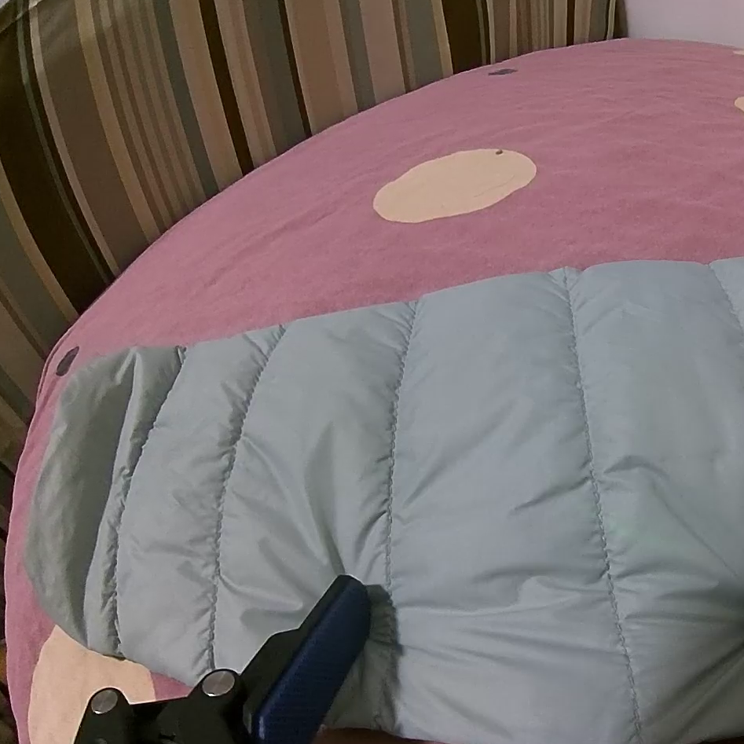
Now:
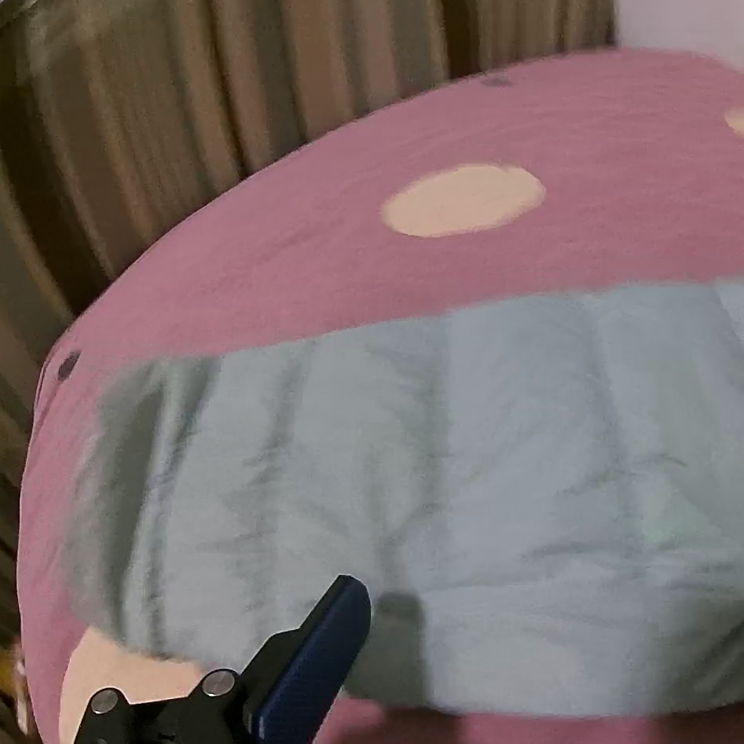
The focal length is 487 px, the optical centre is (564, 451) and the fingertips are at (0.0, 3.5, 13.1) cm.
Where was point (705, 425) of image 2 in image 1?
[694, 424]
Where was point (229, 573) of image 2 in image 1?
[182, 575]
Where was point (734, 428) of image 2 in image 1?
[726, 429]
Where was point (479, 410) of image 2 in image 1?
[446, 405]
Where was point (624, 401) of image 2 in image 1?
[601, 394]
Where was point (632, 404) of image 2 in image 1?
[610, 399]
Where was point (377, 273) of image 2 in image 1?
[359, 261]
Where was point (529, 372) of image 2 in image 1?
[501, 364]
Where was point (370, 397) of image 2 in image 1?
[325, 389]
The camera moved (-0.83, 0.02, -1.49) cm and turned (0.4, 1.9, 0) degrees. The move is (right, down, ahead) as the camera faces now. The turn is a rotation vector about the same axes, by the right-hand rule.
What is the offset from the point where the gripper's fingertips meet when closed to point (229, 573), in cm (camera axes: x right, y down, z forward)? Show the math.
Same point in image 1: (182, 575)
Lens distortion: too large to triangulate
Estimated depth ~ 11.8 cm
Right of the camera ~ -10.1 cm
Down from the camera ~ 3.7 cm
From the fingertips = (right, down, depth) - fingertips = (-10.1, 3.7, 11.8) - (0.0, 3.5, 13.1) = (-10.1, 0.2, -1.3) cm
Between the fingers? no
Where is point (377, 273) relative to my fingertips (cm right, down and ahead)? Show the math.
Same point in image 1: (359, 261)
Lens distortion: too large to triangulate
Estimated depth ~ 22.1 cm
Right of the camera ~ -9.5 cm
Down from the camera ~ -9.0 cm
From the fingertips = (right, down, depth) - fingertips = (-9.5, -9.0, 22.1) - (0.0, 3.5, 13.1) = (-9.5, -12.5, 9.0) cm
Between the fingers? no
